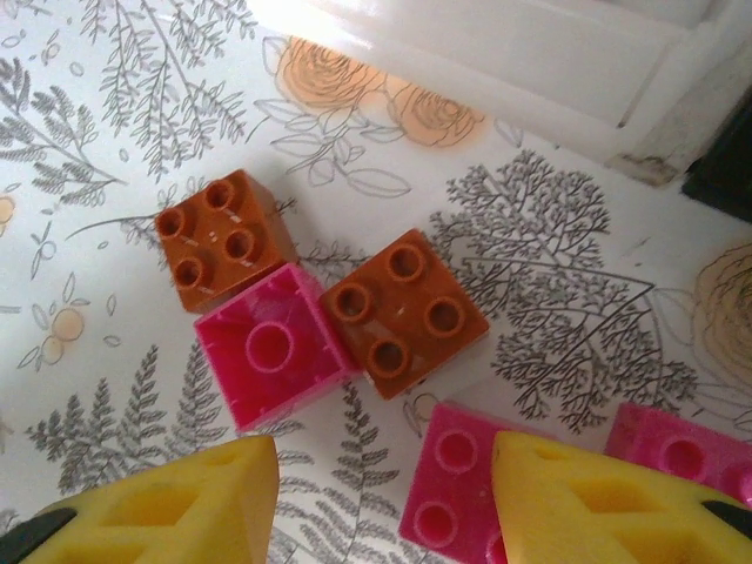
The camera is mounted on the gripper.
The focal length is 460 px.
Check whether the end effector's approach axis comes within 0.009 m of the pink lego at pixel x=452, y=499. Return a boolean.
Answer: False
